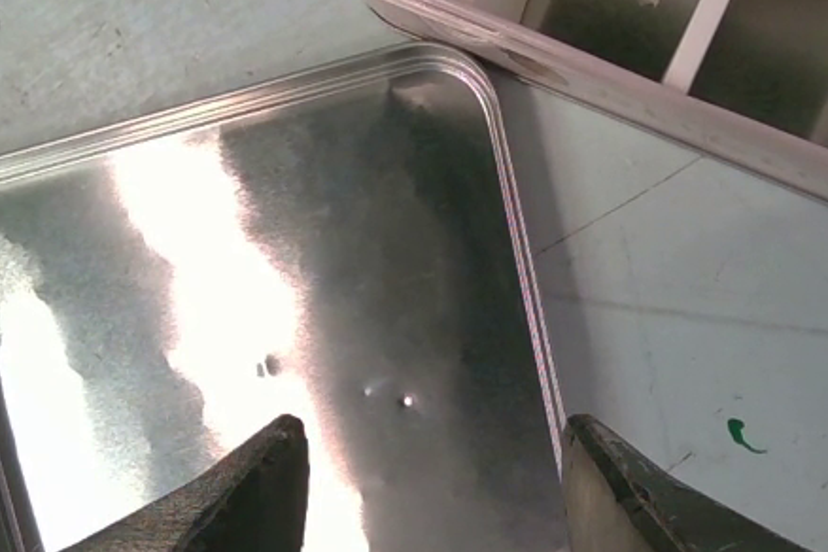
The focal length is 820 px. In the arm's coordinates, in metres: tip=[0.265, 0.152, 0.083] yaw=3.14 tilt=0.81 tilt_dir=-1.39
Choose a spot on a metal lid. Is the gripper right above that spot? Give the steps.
Metal lid: pixel (193, 295)
Spot straight below the gripper: (489, 371)
Gap right in the picture ~ -0.086 m
Gap up in the picture ~ 0.022 m
Picture right, in the arm's axes = (cos(yaw), sin(yaw)) = (cos(3.14), sin(3.14)) = (-1.000, 0.002)
Picture up, in the arm's axes = (-sin(yaw), cos(yaw)) = (-0.002, -1.000)
Move = gap right * picture right + gap up * picture up = -0.086 * (-1.000, 0.002) + 0.022 * (-0.002, -1.000) = (0.086, -0.022) m
Goal = tip + move = (0.265, 0.152) + (0.086, -0.022) = (0.351, 0.130) m
Distance to move = sqrt(0.086**2 + (-0.022)**2) = 0.089 m
Lined up (within 0.02 m)? 0.089 >= 0.02, so no
